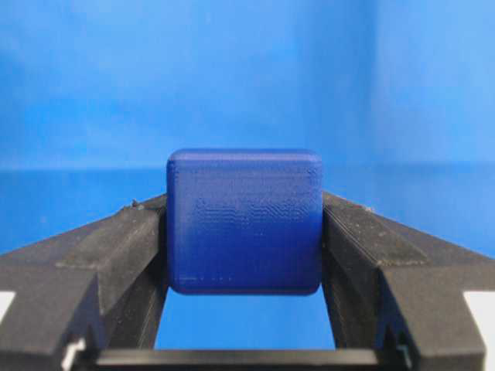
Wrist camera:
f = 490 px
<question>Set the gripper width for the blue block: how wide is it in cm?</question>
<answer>roughly 4.2 cm</answer>
